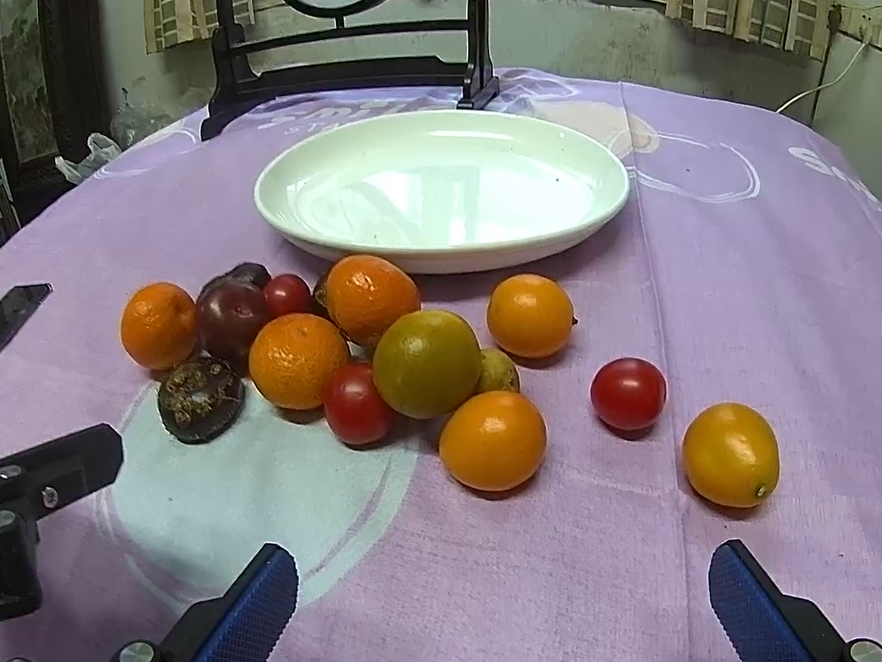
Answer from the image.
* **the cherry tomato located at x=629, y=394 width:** 31 mm
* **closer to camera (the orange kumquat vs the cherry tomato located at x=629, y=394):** The orange kumquat
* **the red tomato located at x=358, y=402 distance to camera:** 188 mm
